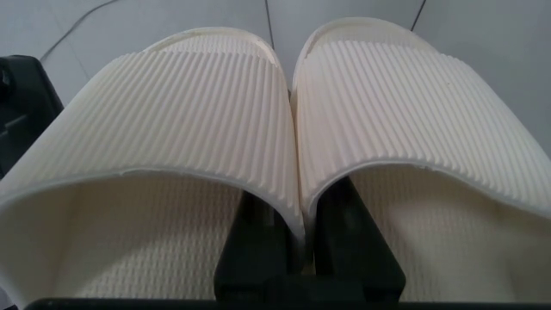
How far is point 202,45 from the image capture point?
0.170m

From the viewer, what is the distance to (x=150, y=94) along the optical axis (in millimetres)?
103

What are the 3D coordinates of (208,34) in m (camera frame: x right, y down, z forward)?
(-0.042, -0.077, 0.180)

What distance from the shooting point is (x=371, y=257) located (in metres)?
0.070

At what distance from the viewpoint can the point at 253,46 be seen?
171 millimetres

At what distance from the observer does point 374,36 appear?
0.172 meters

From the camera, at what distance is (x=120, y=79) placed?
0.361ft

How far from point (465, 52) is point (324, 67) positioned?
0.372m

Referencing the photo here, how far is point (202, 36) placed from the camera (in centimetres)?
17.8

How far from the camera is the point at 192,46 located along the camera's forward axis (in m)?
0.170

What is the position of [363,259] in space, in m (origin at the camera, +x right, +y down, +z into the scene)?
(0.022, 0.026, 0.070)

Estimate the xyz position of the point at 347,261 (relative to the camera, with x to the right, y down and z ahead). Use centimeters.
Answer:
(1.8, 2.6, 6.9)

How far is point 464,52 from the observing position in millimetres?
392
